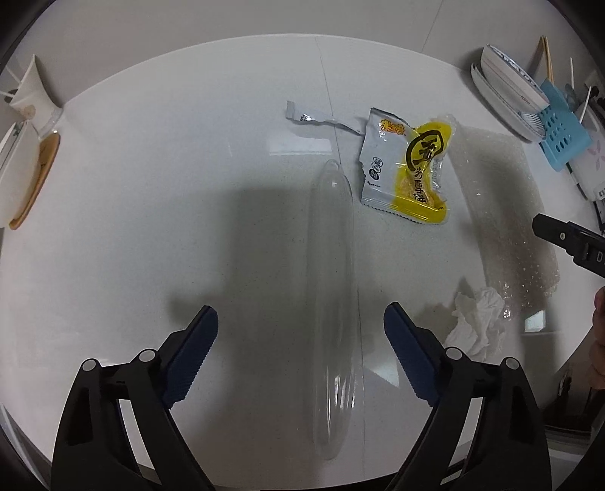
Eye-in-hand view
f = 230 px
What's the depth of the torn strip at (321, 119) in this frame? [millimeters] Use a full sentence.
The torn strip at (321, 119) is at a depth of 182 mm.
Is the crumpled white tissue at (478, 325) located more distant from the camera compared to the white table at (151, 189)? Return a boolean.
False
How far back is point (462, 136) relative to the yellow-and-white snack packet at (408, 174), as seen by the camera? [millimeters] Use a full sentence.
The depth offset of point (462, 136) relative to the yellow-and-white snack packet at (408, 174) is 35 mm.
Please report the distance between the lens and point (144, 316). [millimeters] Use a full sentence.
Seen from the camera, point (144, 316) lies at a depth of 137 mm.
Can you estimate how far point (339, 362) is from the yellow-and-white snack packet at (408, 174)? [millimeters] Use a full sentence.
Measured point to point, the yellow-and-white snack packet at (408, 174) and point (339, 362) are 150 mm apart.
Tell me how far into the scene point (207, 169) sits, measured from the camera. [millimeters] Use a full sentence.
The camera is separated from point (207, 169) by 171 mm.
Compute the norm of the vector from point (318, 236) to the white table at (151, 189). [millimeters] Use a full sentence.
A straight line from point (318, 236) to the white table at (151, 189) would be 145 mm long.
